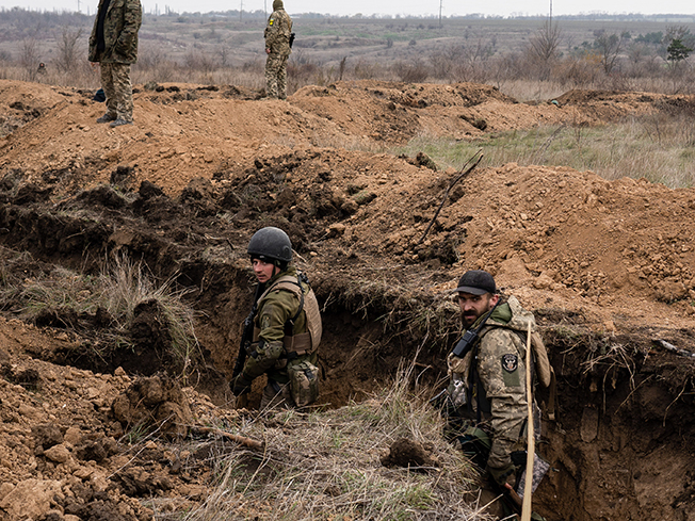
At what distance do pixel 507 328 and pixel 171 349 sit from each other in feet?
8.66

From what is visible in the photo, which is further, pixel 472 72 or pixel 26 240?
pixel 472 72

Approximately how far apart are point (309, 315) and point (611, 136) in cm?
924

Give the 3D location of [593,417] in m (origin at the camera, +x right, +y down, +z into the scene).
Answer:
(1.59, 1.02, 5.14)

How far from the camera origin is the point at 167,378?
397cm

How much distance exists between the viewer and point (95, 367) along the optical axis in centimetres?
531

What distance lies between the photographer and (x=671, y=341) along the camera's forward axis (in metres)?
5.06

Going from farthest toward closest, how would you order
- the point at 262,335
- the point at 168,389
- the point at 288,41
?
1. the point at 288,41
2. the point at 262,335
3. the point at 168,389

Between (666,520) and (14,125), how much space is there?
13.3 metres

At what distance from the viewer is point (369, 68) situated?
31309mm

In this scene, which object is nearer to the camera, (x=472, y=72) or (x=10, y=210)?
(x=10, y=210)

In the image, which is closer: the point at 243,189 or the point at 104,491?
the point at 104,491

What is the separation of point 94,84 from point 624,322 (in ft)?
61.1

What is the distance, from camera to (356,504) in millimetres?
3518

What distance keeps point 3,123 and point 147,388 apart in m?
12.1

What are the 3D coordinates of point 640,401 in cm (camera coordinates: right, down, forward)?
(181, 88, 494)

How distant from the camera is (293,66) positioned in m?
26.6

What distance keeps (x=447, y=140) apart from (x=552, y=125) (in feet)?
11.5

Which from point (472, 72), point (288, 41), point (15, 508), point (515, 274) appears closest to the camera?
point (15, 508)

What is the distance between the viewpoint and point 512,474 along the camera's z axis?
4.28 meters

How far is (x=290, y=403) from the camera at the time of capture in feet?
16.2

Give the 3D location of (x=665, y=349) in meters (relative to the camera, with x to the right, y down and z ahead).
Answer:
(1.98, 0.56, 4.99)

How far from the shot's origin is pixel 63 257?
751cm
